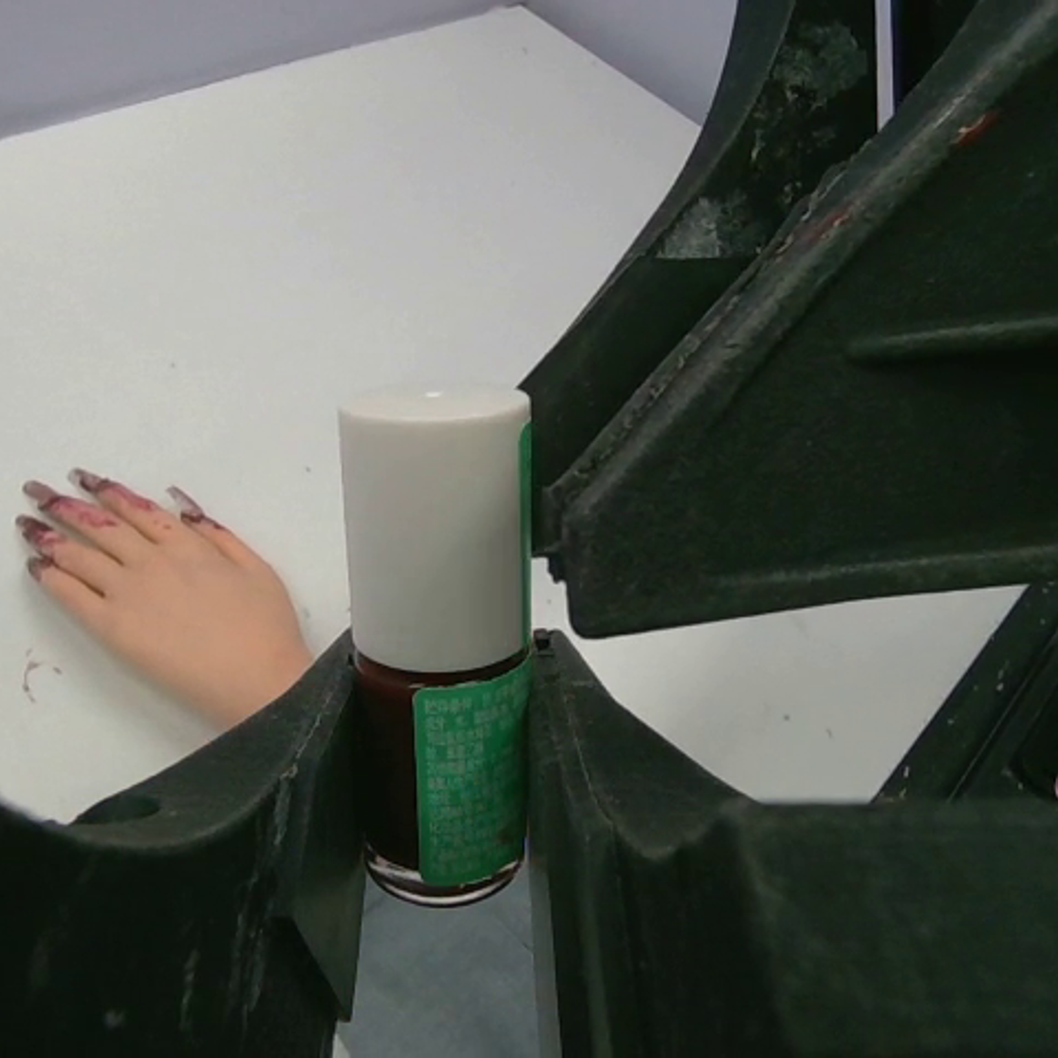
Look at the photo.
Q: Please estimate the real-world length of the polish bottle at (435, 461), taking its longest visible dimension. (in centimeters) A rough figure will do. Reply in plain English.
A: I'd say 7 cm.
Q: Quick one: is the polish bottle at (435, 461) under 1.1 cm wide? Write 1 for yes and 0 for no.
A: 0
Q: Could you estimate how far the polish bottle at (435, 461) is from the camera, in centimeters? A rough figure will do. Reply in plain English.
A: About 10 cm from the camera.
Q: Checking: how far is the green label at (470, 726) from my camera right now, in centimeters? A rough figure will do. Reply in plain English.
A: I'd say 11 cm.
